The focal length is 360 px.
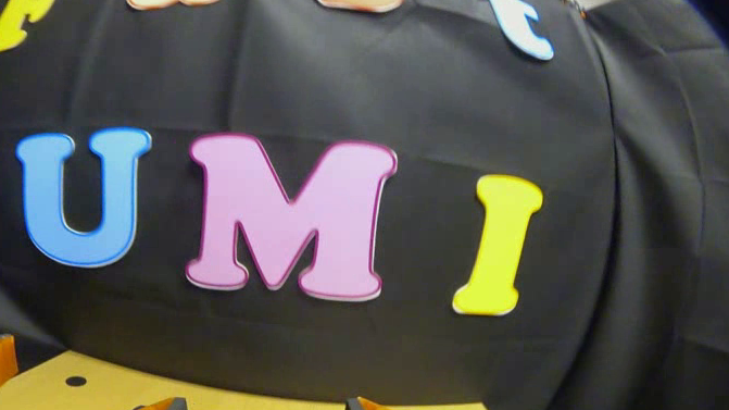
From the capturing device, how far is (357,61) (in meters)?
0.614

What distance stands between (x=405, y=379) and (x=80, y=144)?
0.929 metres

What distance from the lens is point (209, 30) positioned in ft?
1.835

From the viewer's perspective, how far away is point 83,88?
523mm

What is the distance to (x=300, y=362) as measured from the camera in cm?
66.4

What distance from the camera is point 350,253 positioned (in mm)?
643

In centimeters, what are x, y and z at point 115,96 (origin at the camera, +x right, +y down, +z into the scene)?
(-47.3, -27.3, 54.0)

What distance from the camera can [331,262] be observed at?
639 mm

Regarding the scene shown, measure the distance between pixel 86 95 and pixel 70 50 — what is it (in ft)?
0.524

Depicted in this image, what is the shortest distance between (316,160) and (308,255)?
19.9 centimetres

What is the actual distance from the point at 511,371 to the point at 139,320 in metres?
0.917

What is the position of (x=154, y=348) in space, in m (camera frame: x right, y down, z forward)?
(-0.461, 0.369, 0.619)

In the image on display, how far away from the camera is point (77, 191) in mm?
546

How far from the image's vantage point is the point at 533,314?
2.393 feet

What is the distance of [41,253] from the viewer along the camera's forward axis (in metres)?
0.544

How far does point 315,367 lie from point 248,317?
199 millimetres

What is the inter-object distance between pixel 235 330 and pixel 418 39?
2.521ft

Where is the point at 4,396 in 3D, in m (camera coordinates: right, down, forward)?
(-0.776, 0.480, 0.337)
